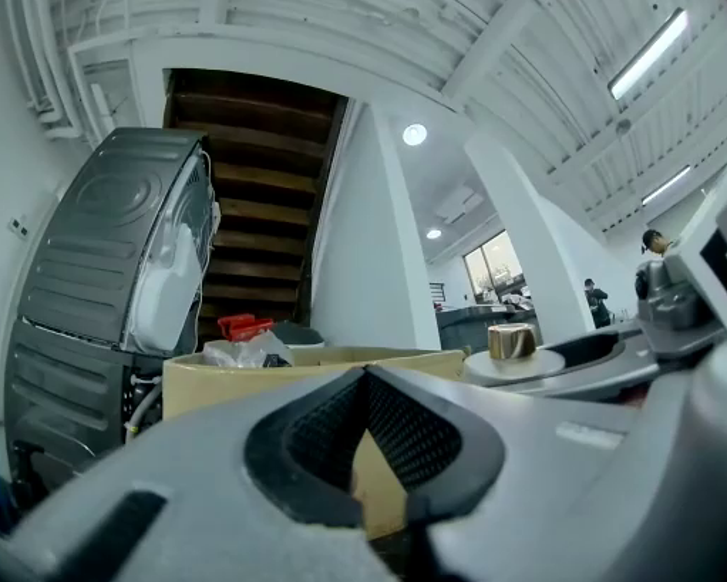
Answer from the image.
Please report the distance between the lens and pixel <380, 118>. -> 101.1 cm
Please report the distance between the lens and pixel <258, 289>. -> 189.0 cm
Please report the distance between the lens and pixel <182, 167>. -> 52.6 cm
